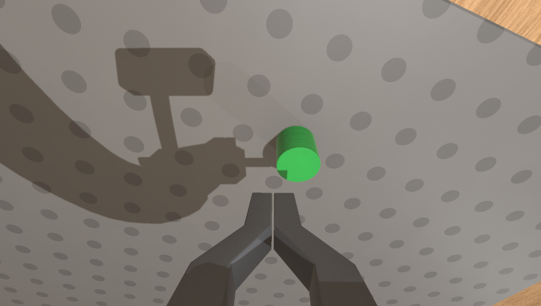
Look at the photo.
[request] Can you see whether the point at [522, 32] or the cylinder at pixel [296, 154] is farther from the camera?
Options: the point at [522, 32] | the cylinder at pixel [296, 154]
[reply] the point at [522, 32]
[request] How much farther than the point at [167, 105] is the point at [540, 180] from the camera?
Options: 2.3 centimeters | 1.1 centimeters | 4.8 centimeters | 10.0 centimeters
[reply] 4.8 centimeters
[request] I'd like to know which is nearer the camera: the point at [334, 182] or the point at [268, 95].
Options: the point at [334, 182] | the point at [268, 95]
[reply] the point at [268, 95]
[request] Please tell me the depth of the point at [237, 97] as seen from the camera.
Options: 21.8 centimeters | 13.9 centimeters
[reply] 21.8 centimeters
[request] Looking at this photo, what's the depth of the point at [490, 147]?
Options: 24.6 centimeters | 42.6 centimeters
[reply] 24.6 centimeters
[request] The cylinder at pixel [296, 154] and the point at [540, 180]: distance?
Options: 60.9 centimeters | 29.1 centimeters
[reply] 29.1 centimeters
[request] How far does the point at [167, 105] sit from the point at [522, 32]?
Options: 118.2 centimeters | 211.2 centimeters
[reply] 118.2 centimeters
